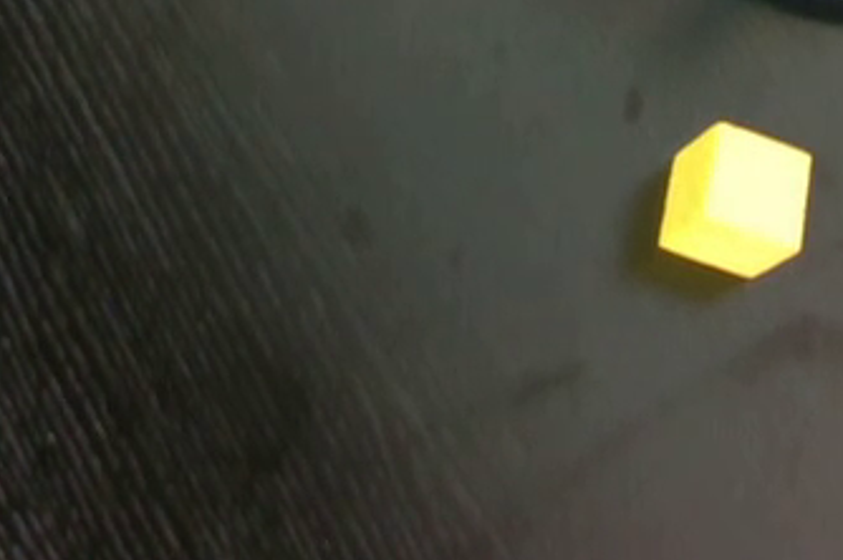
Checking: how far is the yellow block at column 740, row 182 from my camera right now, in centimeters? 47.6 centimeters
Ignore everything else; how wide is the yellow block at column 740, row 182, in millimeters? 45 millimeters
